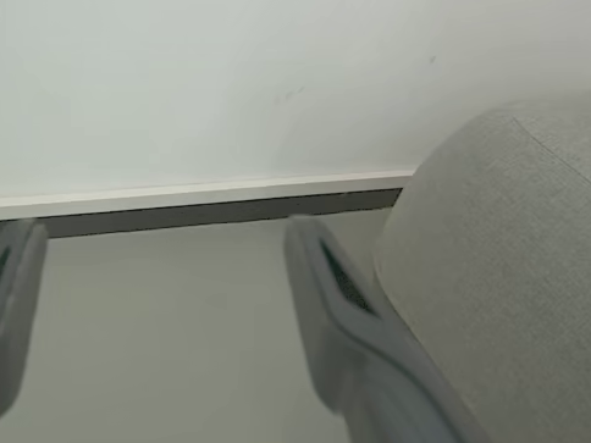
<question>The seat at (589,360) — depth? In centimetres, please.</question>
<answer>49.6</answer>
<question>Which lies at a shorter distance from the camera: the spot at pixel (158,167) or the spot at pixel (498,336)?</question>
<answer>spot at pixel (498,336)</answer>
<question>How far is the spot at pixel (270,159) from where the picture was taken? In centimetres, please.</question>
<answer>82.0</answer>
<question>Tell me the distance between the camera and the spot at pixel (166,231). In centimetres, please.</question>
<answer>81.0</answer>
<question>Calculate the distance from the spot at pixel (434,101) to the seat at (589,360). In centimetres, please.</question>
<answer>47.5</answer>
<question>Looking at this photo, what's the depth of the spot at pixel (127,181)? In centimetres, please.</question>
<answer>73.3</answer>
